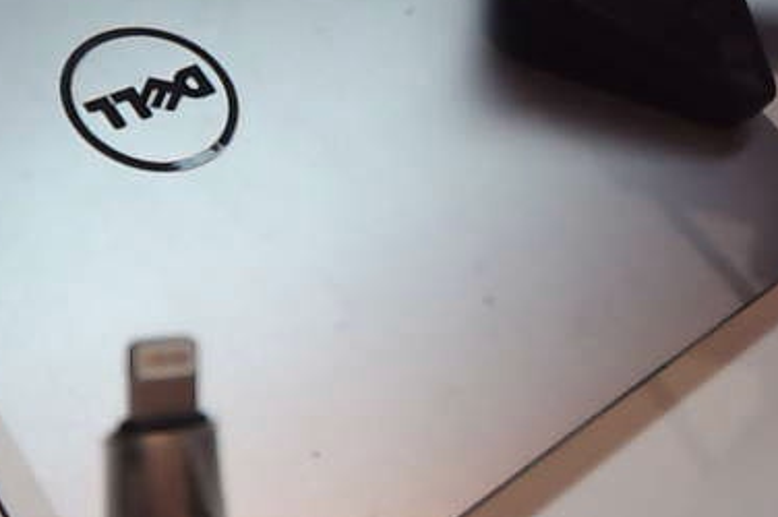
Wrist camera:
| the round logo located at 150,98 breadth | 4.0cm |
